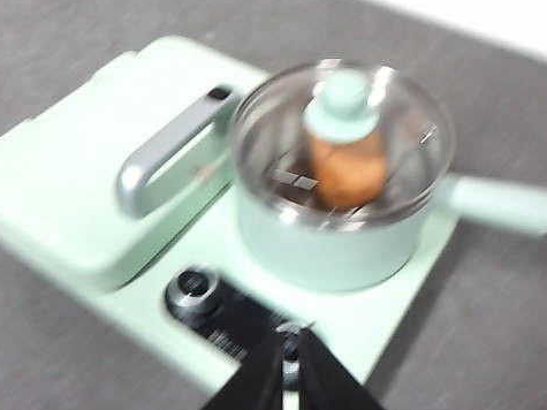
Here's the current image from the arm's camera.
The steamer located at (x=314, y=242) is at a depth of 13.4 inches.
In camera coordinates, the orange-brown potato located at (x=348, y=174) has a depth of 14.5 inches.
The spot at (x=215, y=9) and the spot at (x=301, y=203) differ in depth, and the closer of them is the spot at (x=301, y=203).
The camera is separated from the spot at (x=449, y=349) by 16.4 inches.
The range from the camera to the spot at (x=532, y=70) is 25.7 inches.
The vector from the steamer located at (x=314, y=242) to the orange-brown potato located at (x=348, y=174) has a length of 2.3 inches.
Straight-line distance, the spot at (x=532, y=70) to the spot at (x=215, y=9): 17.0 inches.
Relative to the camera, the spot at (x=303, y=86) sits at a depth of 15.9 inches.
